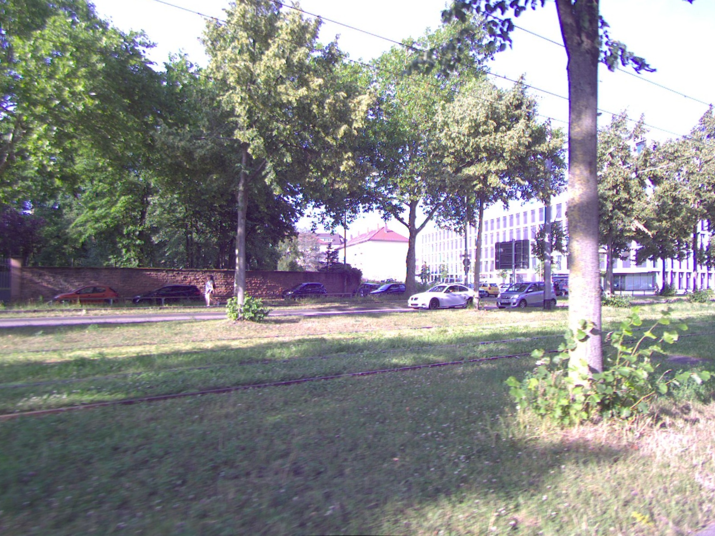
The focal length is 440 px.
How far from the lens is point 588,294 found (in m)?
3.91

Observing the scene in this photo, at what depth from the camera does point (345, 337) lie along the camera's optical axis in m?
9.76

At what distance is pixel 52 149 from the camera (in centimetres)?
1460

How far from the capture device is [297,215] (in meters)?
36.3

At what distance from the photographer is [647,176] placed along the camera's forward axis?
2187 cm

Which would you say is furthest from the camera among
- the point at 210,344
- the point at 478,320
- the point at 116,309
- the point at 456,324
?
the point at 116,309

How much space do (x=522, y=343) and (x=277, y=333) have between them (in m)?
5.47

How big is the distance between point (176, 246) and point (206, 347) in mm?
36910

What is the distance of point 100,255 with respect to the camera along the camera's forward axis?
33.4 metres

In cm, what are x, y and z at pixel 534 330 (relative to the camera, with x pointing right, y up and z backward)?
(466, -158, -1161)

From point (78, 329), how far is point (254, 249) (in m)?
31.2

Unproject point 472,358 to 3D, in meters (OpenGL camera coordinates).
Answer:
(2.00, -1.52, -7.66)

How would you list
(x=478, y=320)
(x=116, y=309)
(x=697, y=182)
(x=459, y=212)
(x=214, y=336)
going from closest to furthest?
(x=214, y=336)
(x=478, y=320)
(x=116, y=309)
(x=697, y=182)
(x=459, y=212)

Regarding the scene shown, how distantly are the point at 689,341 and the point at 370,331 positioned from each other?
751cm

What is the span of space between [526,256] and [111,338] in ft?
96.2

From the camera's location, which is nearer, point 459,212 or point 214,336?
point 214,336

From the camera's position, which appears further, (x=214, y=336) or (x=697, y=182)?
(x=697, y=182)

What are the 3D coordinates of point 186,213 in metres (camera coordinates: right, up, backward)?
(-13.61, 4.19, -35.00)

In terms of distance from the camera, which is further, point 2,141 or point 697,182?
point 697,182

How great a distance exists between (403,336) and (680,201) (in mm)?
26511

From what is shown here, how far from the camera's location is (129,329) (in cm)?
1126

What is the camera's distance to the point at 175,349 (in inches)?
307

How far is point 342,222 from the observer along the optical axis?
124 ft
